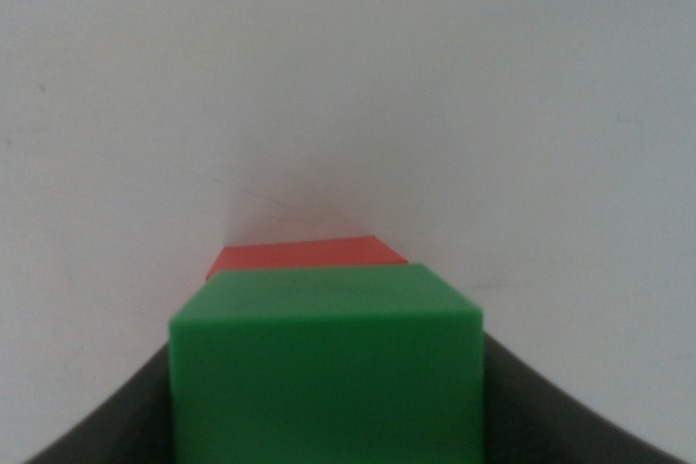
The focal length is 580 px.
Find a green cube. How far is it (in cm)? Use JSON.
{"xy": [326, 355], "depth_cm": 9.5}
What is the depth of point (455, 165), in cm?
19.1
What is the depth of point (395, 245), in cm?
19.0
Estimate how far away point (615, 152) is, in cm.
19.4
